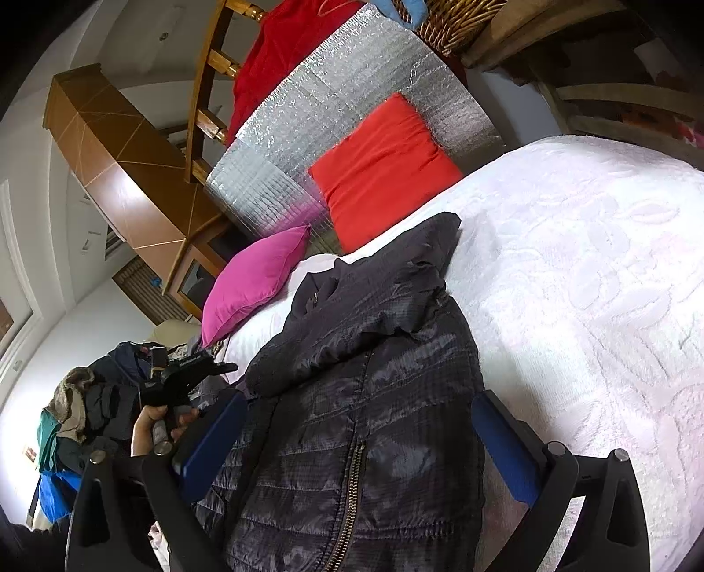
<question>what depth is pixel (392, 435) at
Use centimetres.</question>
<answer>around 16.5 cm</answer>
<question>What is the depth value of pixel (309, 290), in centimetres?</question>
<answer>around 59.3 cm</answer>
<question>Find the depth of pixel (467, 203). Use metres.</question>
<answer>around 0.407 m</answer>
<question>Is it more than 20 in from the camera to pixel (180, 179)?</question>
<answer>yes</answer>
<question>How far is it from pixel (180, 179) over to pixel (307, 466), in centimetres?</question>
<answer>around 126.6 cm</answer>
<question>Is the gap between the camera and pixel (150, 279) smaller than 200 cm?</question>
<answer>no</answer>
